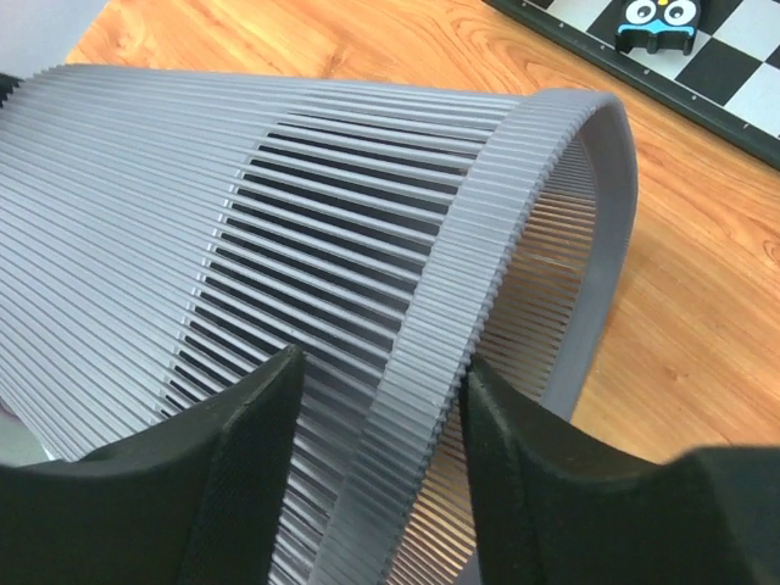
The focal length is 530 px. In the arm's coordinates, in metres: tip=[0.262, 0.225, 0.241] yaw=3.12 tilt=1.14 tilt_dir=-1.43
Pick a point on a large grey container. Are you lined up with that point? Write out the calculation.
Large grey container: at (213, 216)
Spot straight below the gripper: (380, 358)
Offset right in the image ≈ -0.057 m
Offset up in the image ≈ 0.049 m
Image right, in the arm's axes = (cos(yaw), sin(yaw)) = (cos(3.12), sin(3.12)) = (-1.000, 0.022)
Image up, in the arm's axes = (-sin(yaw), cos(yaw)) = (-0.022, -1.000)
Move = offset right · image right + offset up · image up = -0.057 · (-1.000, 0.022) + 0.049 · (-0.022, -1.000) = (0.056, -0.050) m
Target = tip + move = (0.262, 0.225) + (0.056, -0.050) = (0.318, 0.175) m
Length of the move = √(0.056² + (-0.050)²) = 0.075 m
Lined up (within 0.02 m)? 0.075 ≥ 0.02, so no
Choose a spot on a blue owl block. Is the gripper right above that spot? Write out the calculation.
Blue owl block: at (658, 23)
Spot straight below the gripper: (380, 358)
Offset right in the image ≈ 0.115 m
Offset up in the image ≈ 0.227 m
Image right, in the arm's axes = (cos(yaw), sin(yaw)) = (cos(3.12), sin(3.12)) = (-1.000, 0.022)
Image up, in the arm's axes = (-sin(yaw), cos(yaw)) = (-0.022, -1.000)
Move = offset right · image right + offset up · image up = 0.115 · (-1.000, 0.022) + 0.227 · (-0.022, -1.000) = (-0.120, -0.224) m
Target = tip + move = (0.262, 0.225) + (-0.120, -0.224) = (0.142, 0.001) m
Length of the move = √((-0.120)² + (-0.224)²) = 0.254 m
Lined up (within 0.02 m)? 0.254 ≥ 0.02, so no
